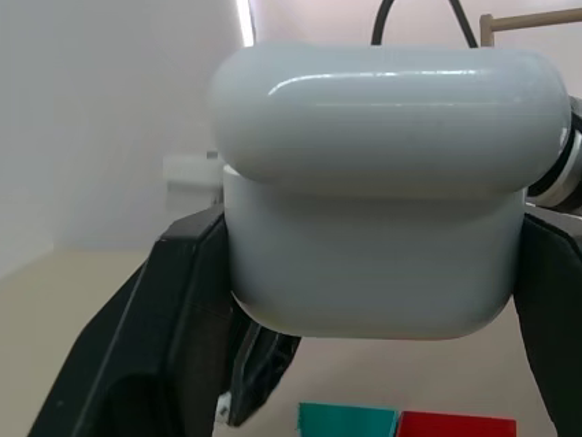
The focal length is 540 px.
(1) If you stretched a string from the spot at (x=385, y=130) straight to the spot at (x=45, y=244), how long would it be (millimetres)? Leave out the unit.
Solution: 906
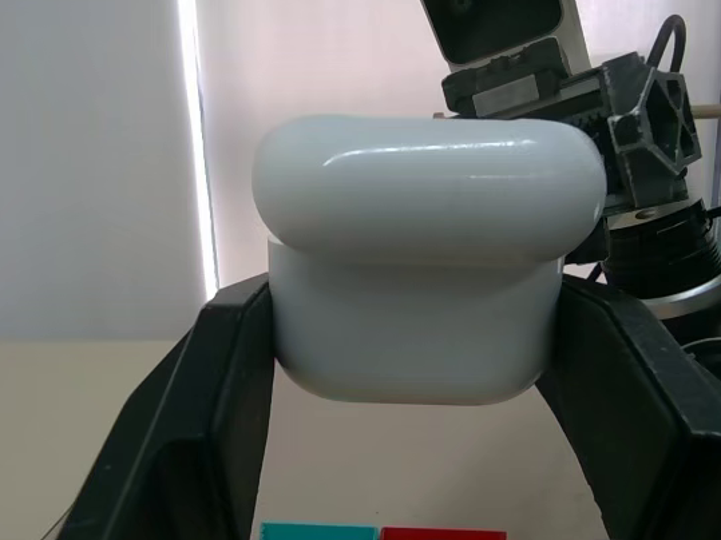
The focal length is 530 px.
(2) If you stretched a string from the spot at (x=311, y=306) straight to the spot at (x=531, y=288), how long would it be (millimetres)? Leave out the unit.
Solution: 35
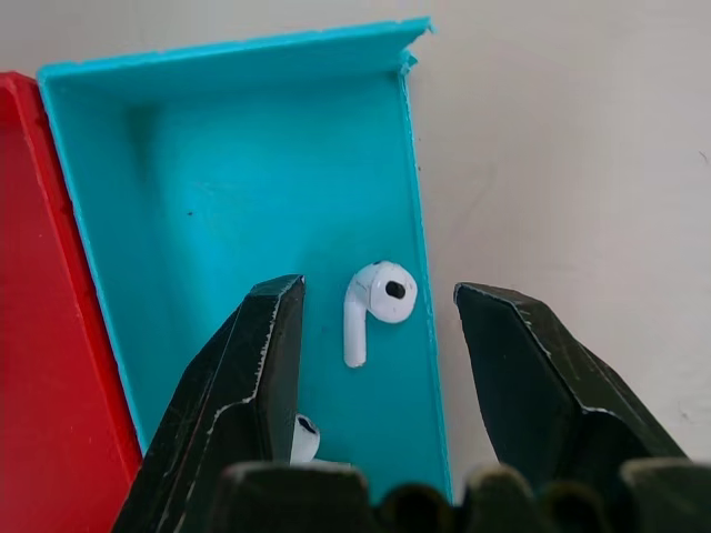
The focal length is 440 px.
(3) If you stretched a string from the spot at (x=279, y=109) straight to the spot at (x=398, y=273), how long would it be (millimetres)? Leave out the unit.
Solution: 52
